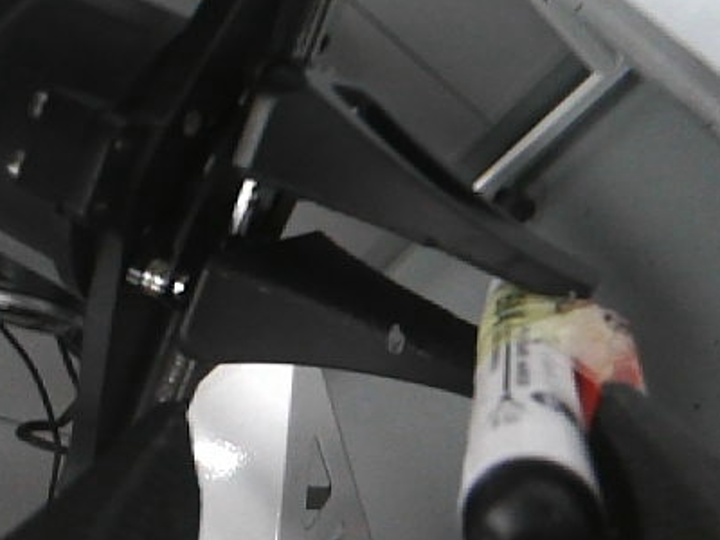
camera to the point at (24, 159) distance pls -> 18.6 cm.
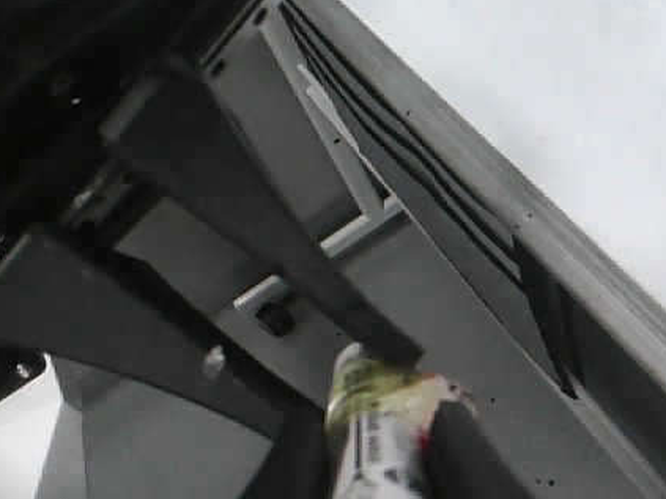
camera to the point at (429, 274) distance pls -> 132.8 cm.
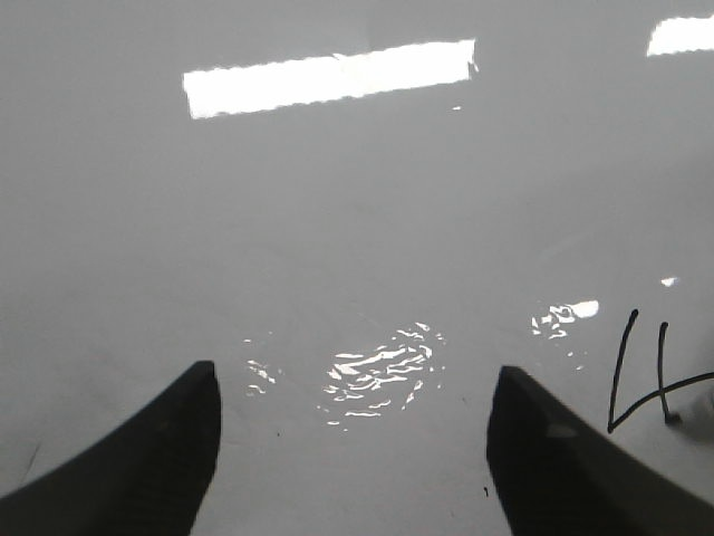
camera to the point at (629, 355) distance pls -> 27.7 cm.
